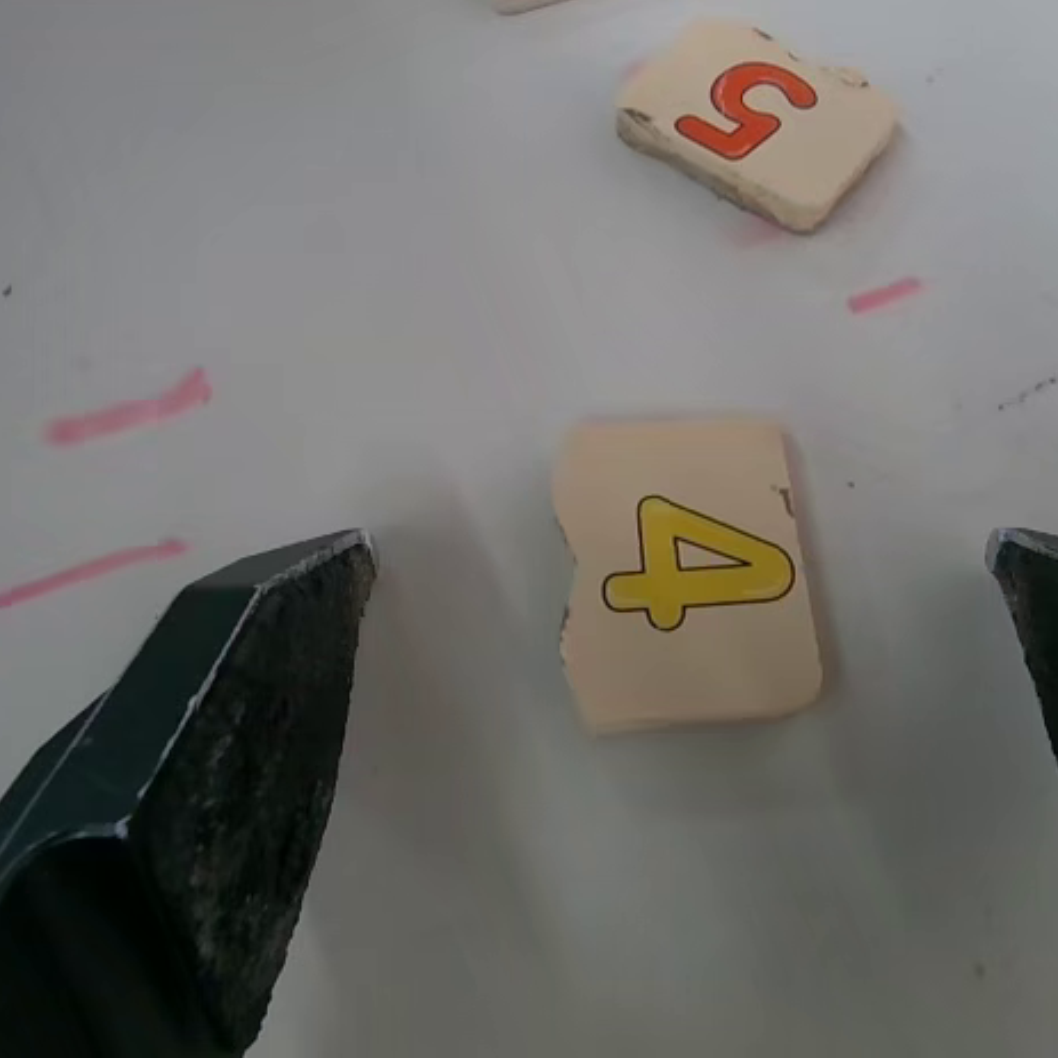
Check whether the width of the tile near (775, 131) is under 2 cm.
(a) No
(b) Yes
a

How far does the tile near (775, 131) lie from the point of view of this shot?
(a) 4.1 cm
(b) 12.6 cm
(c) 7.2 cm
b

